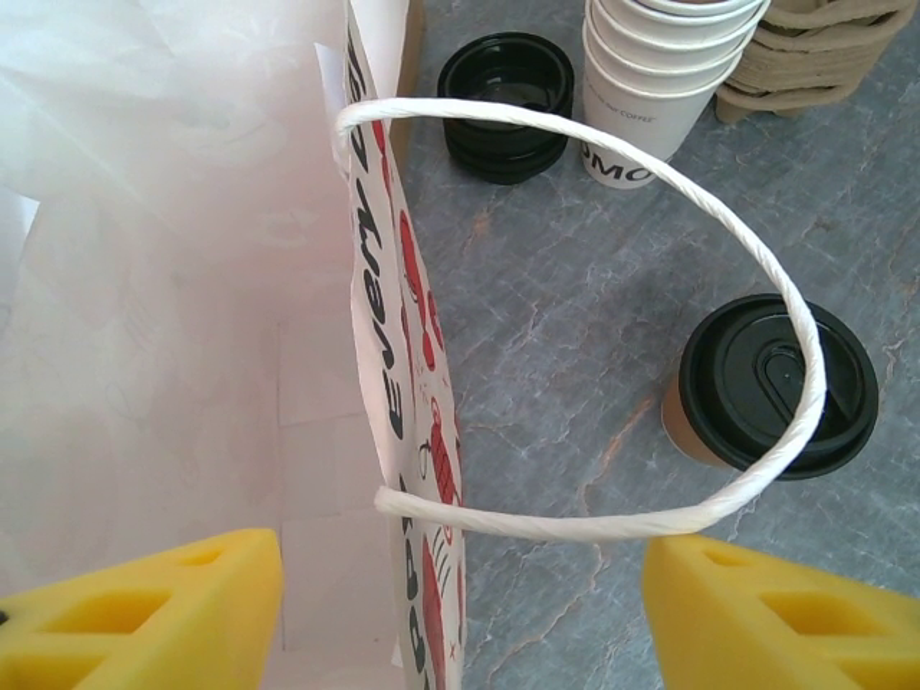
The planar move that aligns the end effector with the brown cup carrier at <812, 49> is 20.0 centimeters right and 8.5 centimeters up.
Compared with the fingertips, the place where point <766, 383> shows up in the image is higher.
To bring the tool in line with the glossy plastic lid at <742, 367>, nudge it right.
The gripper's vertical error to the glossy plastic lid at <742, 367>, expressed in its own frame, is 5.0 centimeters down.
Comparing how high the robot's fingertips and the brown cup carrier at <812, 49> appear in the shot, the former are lower.
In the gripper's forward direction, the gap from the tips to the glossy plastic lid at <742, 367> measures 16.2 centimeters.
